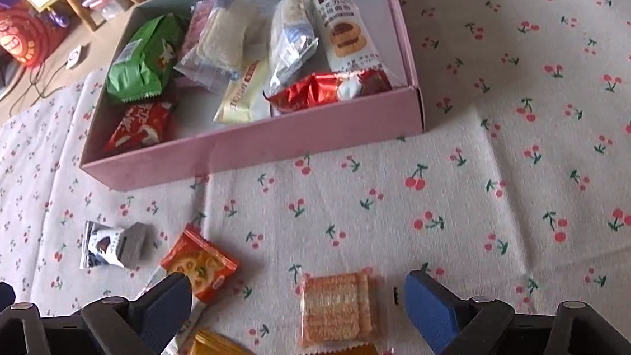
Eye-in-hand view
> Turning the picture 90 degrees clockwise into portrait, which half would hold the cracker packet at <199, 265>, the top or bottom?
top
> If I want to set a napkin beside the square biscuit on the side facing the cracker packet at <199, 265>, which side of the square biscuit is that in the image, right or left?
left
